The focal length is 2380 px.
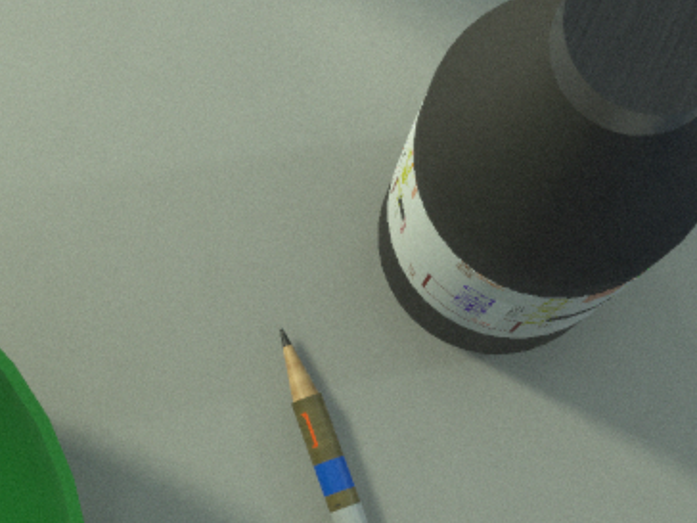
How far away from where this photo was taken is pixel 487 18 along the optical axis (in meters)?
0.474

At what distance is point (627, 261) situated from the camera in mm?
467

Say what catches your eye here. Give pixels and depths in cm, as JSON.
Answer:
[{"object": "bottle", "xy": [563, 146], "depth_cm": 42.3}]

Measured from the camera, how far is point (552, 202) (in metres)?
0.446

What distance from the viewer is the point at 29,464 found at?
0.557 metres
